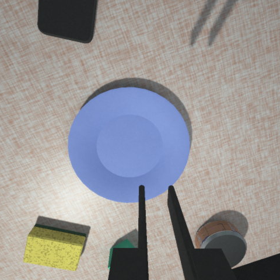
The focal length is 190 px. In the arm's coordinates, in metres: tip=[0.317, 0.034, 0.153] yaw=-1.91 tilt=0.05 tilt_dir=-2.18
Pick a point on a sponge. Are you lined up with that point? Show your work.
Sponge: pixel (53, 247)
Spot straight below the gripper: (142, 137)
Offset right in the picture ~ -0.145 m
Offset up in the picture ~ -0.184 m
Picture right, in the arm's axes = (cos(yaw), sin(yaw)) = (cos(-1.91), sin(-1.91)) = (-0.333, -0.943)
Picture up, in the arm's axes = (-sin(yaw), cos(yaw)) = (0.943, -0.333)
Move = offset right * picture right + offset up * picture up = -0.145 * (-0.333, -0.943) + (-0.184) * (0.943, -0.333) = (-0.125, 0.198) m
New position = tip + move = (0.317, 0.034) + (-0.125, 0.198) = (0.192, 0.232) m
Length of the move = sqrt((-0.125)**2 + 0.198**2) = 0.234 m
Lined up (within 0.02 m)? 0.234 >= 0.02, so no
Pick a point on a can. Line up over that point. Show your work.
Can: pixel (223, 240)
Spot straight below the gripper: (142, 137)
Offset right in the picture ~ 0.139 m
Offset up in the picture ~ -0.172 m
Picture right, in the arm's axes = (cos(yaw), sin(yaw)) = (cos(-1.91), sin(-1.91)) = (-0.333, -0.943)
Picture up, in the arm's axes = (-sin(yaw), cos(yaw)) = (0.943, -0.333)
Move = offset right * picture right + offset up * picture up = 0.139 * (-0.333, -0.943) + (-0.172) * (0.943, -0.333) = (-0.208, -0.074) m
New position = tip + move = (0.317, 0.034) + (-0.208, -0.074) = (0.109, -0.040) m
Length of the move = sqrt((-0.208)**2 + (-0.074)**2) = 0.221 m
Lined up to begin with (within 0.02 m)? 0.221 >= 0.02, so no
